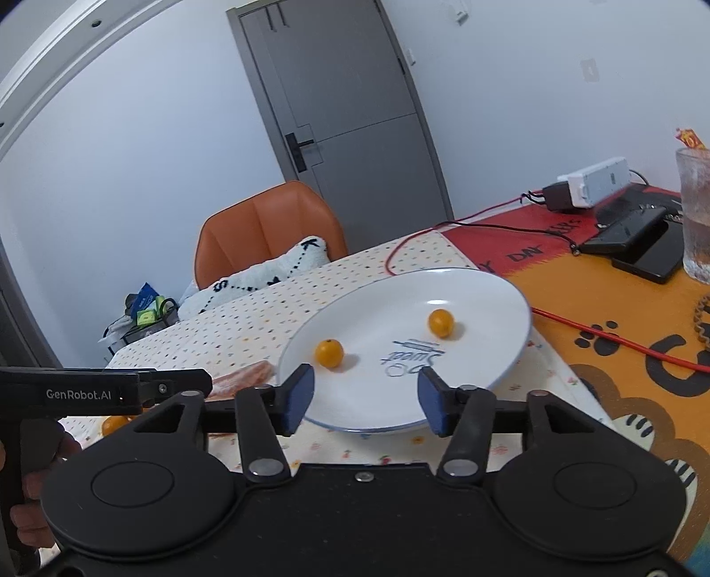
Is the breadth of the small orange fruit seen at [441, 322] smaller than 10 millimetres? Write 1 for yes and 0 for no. 0
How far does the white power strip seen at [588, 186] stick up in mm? 72
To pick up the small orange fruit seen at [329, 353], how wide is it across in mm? 25
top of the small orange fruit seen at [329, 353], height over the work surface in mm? 31
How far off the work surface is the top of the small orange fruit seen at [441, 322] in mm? 31
